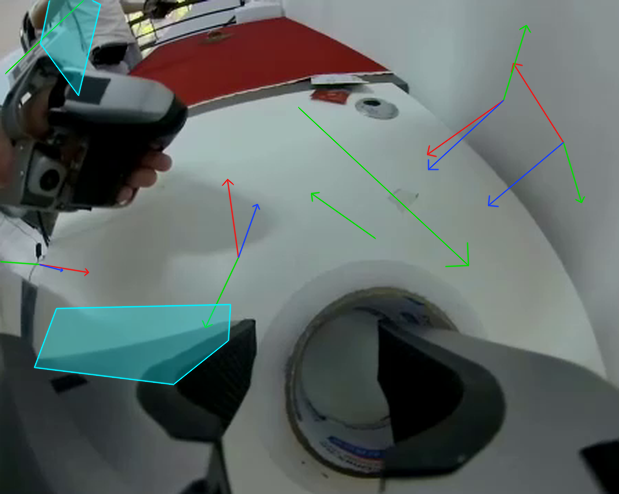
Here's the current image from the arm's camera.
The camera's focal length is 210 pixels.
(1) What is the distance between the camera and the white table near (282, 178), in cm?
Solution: 20.6
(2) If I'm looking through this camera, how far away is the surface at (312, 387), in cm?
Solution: 12.7
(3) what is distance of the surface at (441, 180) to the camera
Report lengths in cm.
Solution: 21.1
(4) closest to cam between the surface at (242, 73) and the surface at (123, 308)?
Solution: surface at (123, 308)
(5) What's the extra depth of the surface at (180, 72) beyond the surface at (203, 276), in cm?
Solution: 26.3
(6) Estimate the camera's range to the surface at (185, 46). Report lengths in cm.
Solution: 62.4
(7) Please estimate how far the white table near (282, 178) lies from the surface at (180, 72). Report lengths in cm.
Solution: 59.6
